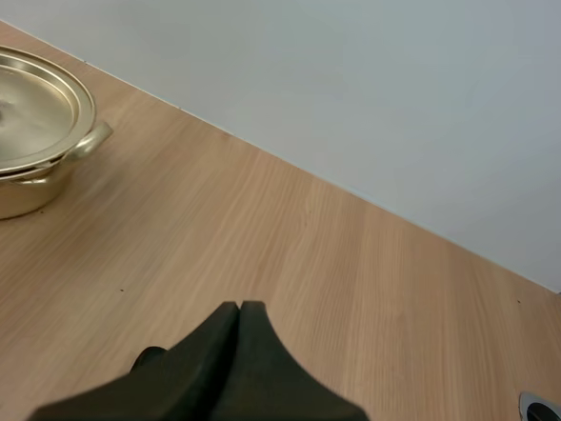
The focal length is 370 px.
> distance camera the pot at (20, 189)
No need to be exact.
28 centimeters.
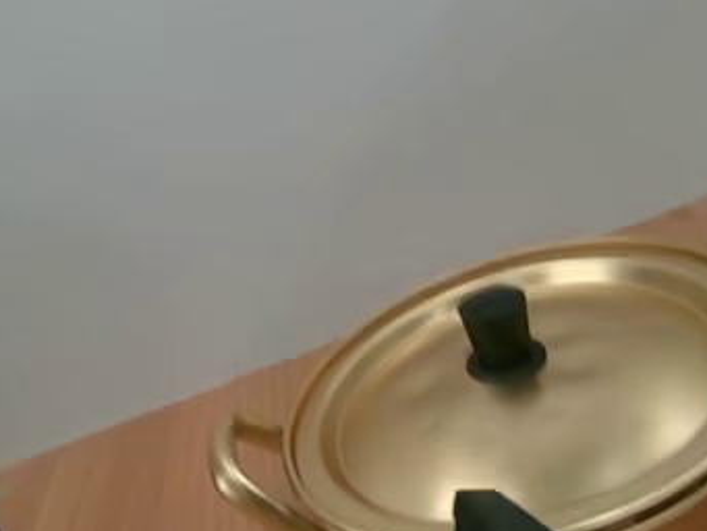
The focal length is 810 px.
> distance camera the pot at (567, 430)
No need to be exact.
24 centimeters.
